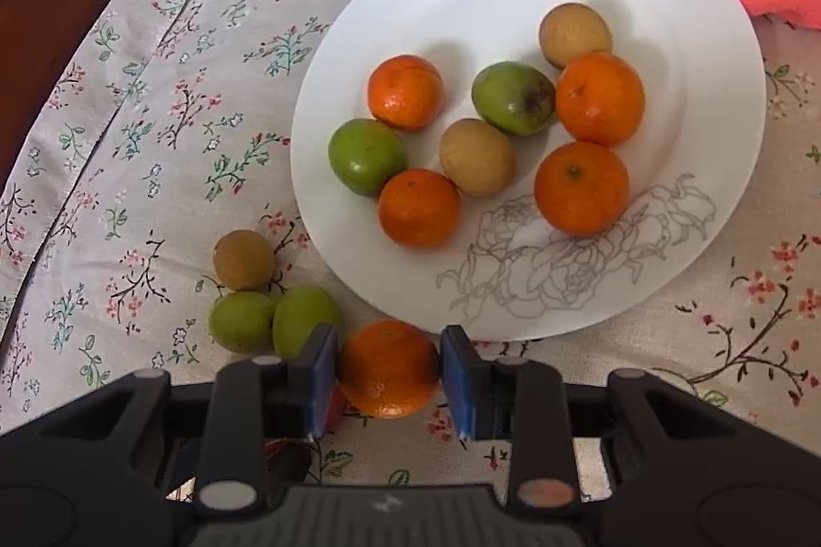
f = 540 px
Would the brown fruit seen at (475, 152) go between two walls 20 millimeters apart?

No.

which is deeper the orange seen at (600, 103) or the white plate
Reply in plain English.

Of the orange seen at (600, 103) and the white plate, the one with the larger depth is the white plate.

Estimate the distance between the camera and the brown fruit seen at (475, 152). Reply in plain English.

In this image, the depth of the brown fruit seen at (475, 152) is roughly 189 millimeters.

